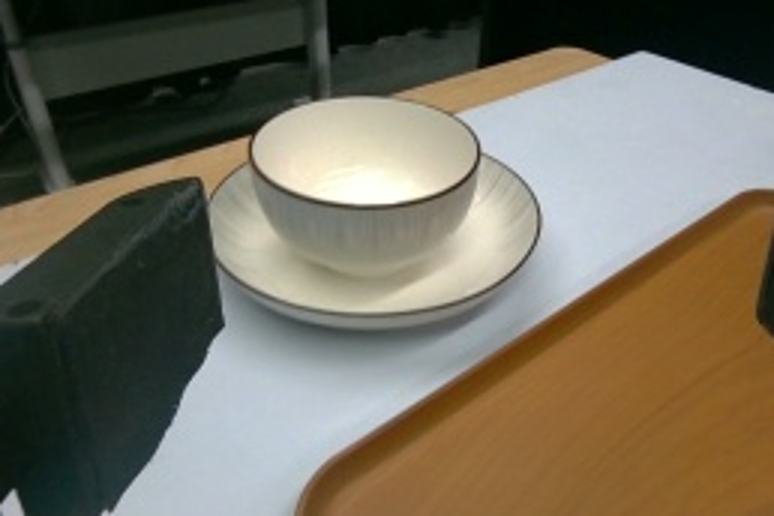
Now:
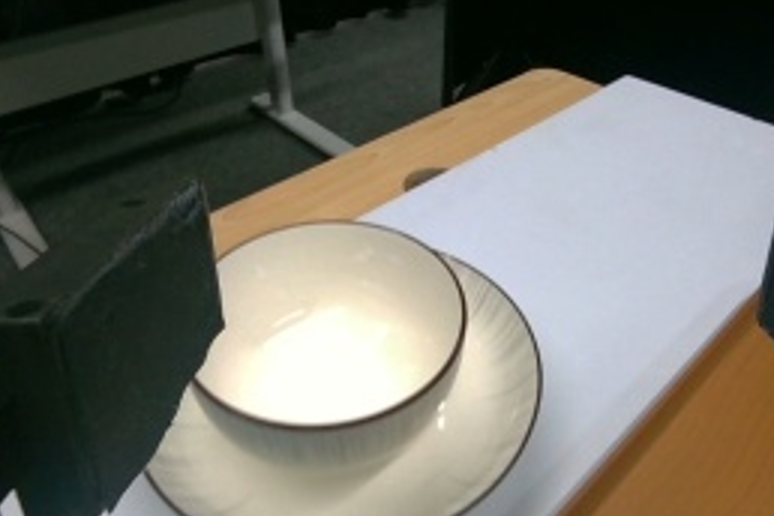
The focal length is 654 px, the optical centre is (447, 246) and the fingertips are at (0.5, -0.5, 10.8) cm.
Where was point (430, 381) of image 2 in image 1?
[443, 190]
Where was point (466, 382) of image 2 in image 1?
[479, 229]
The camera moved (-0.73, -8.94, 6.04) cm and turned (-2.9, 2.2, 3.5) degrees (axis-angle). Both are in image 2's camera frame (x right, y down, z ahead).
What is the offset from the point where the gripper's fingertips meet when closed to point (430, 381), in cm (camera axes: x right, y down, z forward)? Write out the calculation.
Same point in image 1: (443, 190)
Lens distortion: small
Without the rotation = (443, 190) rotated by (2.9, -2.2, -3.5) degrees = (413, 158)
Shift in y = 158 - 381 = -223 px
Pixels from centre = 158 - 246 = -88 px
Depth = (focal length * move down - pixels from centre * move ahead) / shift = (654 * (-8.94) - (-88) * 6.04) / (-223) = (-5846.76 - (-531.52)) / (-223) = -5315.24 / (-223) = 23.8 cm
Right of the camera = (x - centre x) * depth / focal length = (430 - 447) * 23.8 / 654 = -0.6 cm
Down from the camera = (y - centre y) * depth / focal length = (381 - 246) * 23.8 / 654 = 4.9 cm
From the fingertips = (right, down, depth) - fingertips = (-0.6, 4.9, 23.8) - (0.5, -0.5, 10.8) = (-1.1, 5.4, 13.0) cm
Would closing now pinch that exact spot? no
